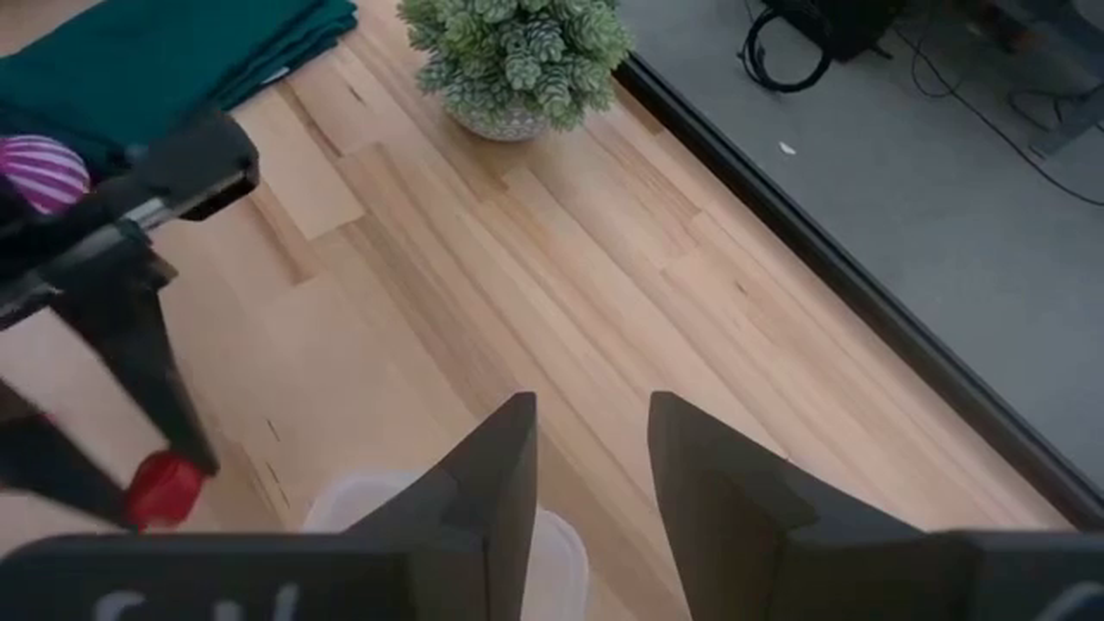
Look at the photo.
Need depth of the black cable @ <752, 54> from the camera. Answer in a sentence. Its depth is about 1957mm.
